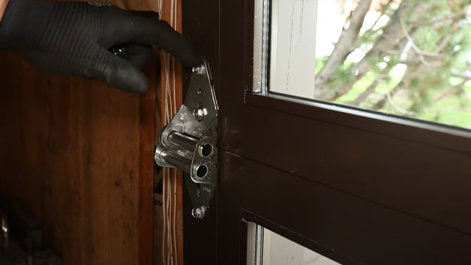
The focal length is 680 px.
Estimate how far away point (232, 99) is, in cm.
79.5
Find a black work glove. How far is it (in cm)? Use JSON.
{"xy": [88, 39], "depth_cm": 72.8}
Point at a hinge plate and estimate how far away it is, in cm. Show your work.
Pixel: (193, 140)
Edge pixels: (193, 215), (203, 61)
Size in the image = sqrt((203 - 193)^2 + (215 - 61)^2) = 154 px
Physical size: about 19.2 cm
Distance from the camera = focal length * physical size / size in the image = 680 * 19.2 / 154 = 84.8 cm
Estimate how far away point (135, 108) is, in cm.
99.3
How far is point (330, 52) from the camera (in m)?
0.74
